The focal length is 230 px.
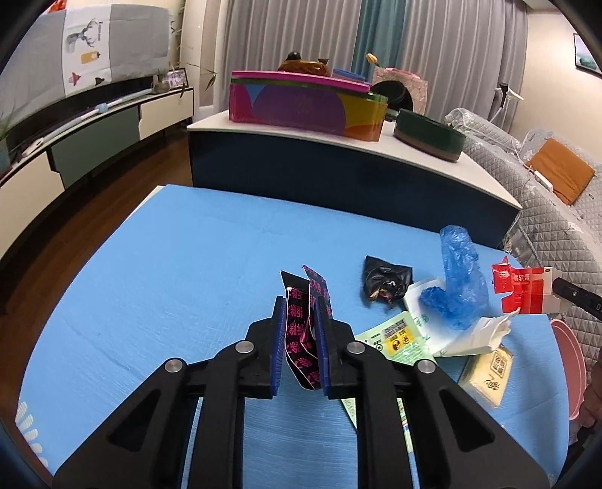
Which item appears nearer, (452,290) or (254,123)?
(452,290)

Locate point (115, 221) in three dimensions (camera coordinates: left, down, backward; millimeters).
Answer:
(815, -103, -771)

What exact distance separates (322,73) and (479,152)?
4.101ft

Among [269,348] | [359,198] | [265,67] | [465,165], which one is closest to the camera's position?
[269,348]

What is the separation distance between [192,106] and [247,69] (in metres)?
0.72

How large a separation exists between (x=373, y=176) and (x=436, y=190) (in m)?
0.10

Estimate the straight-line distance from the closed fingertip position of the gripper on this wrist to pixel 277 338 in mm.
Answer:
50

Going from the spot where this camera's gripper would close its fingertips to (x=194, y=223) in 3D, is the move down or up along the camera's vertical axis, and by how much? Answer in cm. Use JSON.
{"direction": "up", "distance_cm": 6.3}

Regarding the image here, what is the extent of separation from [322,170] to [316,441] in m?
0.31

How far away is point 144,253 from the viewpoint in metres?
0.23

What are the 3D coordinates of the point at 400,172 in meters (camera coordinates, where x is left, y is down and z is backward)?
(-0.138, -0.102, -0.293)

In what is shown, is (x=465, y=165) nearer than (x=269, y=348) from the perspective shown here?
No

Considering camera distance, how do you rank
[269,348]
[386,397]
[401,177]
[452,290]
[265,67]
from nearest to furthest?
1. [386,397]
2. [269,348]
3. [452,290]
4. [401,177]
5. [265,67]

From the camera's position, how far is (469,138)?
112.3 cm

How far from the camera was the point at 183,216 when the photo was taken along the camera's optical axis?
0.29m

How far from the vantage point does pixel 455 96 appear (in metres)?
1.45

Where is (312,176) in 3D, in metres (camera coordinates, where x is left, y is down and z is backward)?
(-0.016, -0.099, -0.323)

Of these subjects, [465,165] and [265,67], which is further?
[265,67]

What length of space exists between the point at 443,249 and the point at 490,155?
1269 millimetres

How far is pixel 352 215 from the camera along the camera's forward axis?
1.104 ft

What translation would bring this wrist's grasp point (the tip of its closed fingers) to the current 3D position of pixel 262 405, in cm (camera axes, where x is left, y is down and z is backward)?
(2.9, 8.5, -1.1)

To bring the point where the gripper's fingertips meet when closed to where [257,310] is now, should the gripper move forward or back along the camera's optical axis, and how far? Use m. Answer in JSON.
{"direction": "forward", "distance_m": 0.073}

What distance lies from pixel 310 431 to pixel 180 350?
0.12 meters

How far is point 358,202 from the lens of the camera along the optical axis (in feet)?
1.10

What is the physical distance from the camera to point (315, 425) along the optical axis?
13.4 centimetres

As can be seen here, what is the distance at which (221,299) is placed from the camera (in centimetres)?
20.6

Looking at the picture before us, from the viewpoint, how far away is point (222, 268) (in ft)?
0.77
